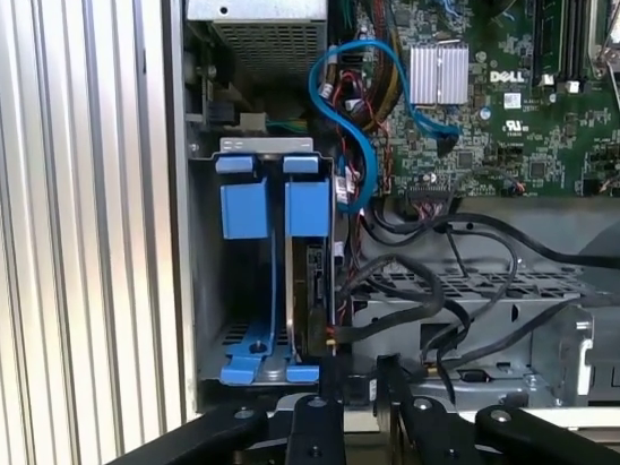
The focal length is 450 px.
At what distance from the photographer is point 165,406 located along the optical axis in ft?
1.25

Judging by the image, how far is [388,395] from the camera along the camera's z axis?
0.407ft

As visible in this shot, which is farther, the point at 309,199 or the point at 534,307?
the point at 534,307

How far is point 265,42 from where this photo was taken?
0.23 meters

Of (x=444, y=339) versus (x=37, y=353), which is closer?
(x=444, y=339)

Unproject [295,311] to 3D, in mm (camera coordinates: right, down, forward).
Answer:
(-7, 40, 227)

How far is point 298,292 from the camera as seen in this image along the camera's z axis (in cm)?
22.5

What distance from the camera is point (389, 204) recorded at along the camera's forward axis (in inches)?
13.96

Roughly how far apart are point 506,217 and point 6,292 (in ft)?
1.38

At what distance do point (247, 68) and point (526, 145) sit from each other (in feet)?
0.73

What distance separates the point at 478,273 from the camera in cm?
36.1

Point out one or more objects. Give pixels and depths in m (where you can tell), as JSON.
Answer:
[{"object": "black disk wire", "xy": [368, 328]}, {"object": "mainboard", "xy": [505, 130], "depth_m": 0.344}, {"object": "blue cable", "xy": [370, 161]}]

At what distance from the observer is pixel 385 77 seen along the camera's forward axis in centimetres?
28.1

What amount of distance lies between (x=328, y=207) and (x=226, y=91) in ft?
0.28

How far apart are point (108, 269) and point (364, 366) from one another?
0.24 meters

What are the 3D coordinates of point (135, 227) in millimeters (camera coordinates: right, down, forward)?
(-143, -4, 371)

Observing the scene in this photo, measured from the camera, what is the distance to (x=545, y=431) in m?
0.10

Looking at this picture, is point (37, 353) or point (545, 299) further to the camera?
point (37, 353)
